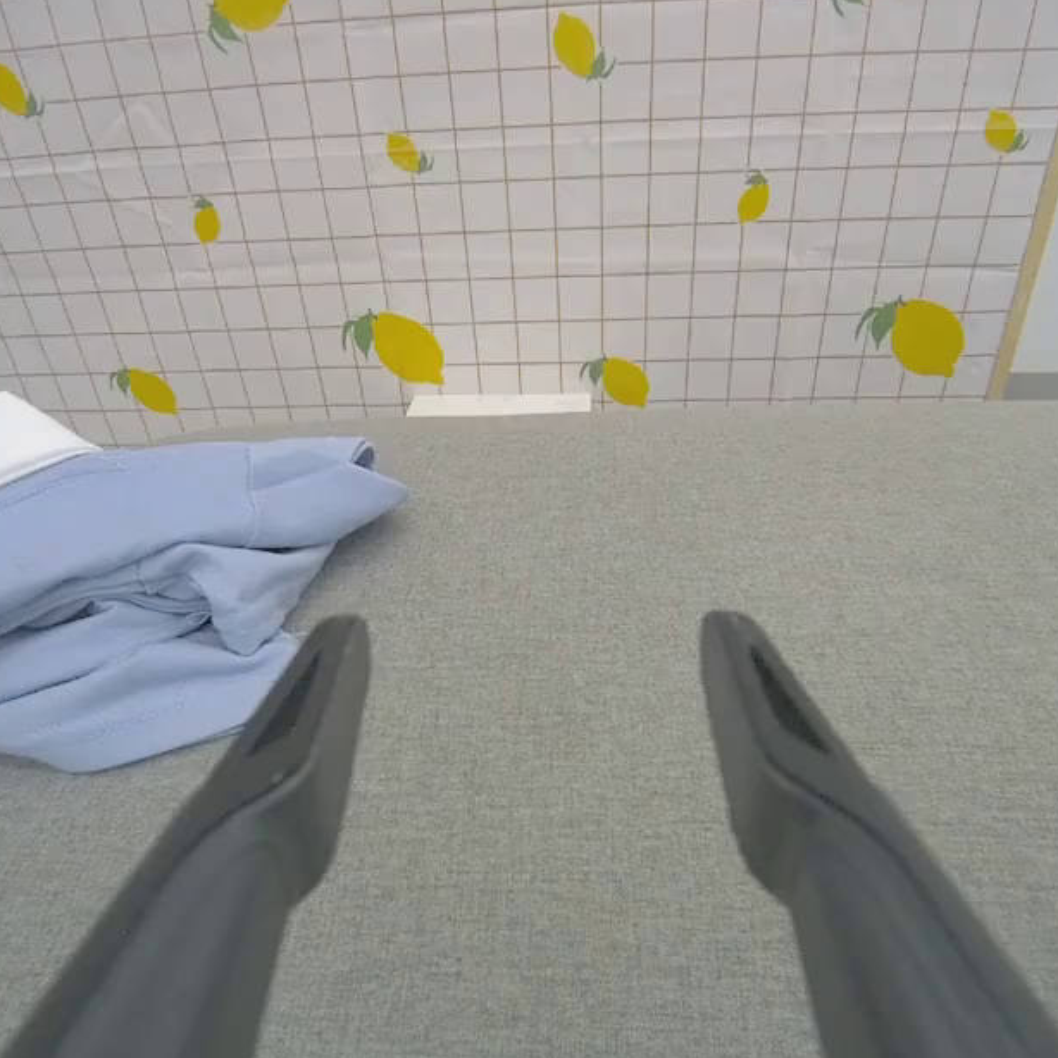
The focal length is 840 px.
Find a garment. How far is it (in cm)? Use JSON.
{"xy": [40, 626], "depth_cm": 30.7}
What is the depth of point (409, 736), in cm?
29.1
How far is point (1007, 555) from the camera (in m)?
0.339
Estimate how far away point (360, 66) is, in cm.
81.9
